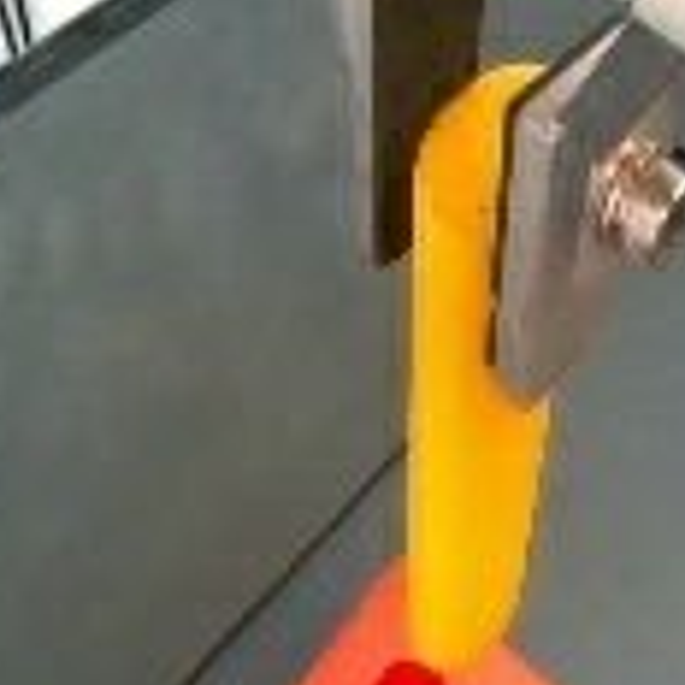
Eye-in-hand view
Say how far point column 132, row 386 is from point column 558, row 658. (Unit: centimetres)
22.7 cm
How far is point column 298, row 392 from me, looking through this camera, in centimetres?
48.1 cm
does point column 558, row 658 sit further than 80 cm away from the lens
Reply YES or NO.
NO
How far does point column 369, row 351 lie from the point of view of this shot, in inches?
19.8 in
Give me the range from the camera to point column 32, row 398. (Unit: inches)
16.4 in
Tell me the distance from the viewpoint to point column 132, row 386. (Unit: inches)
17.3 in
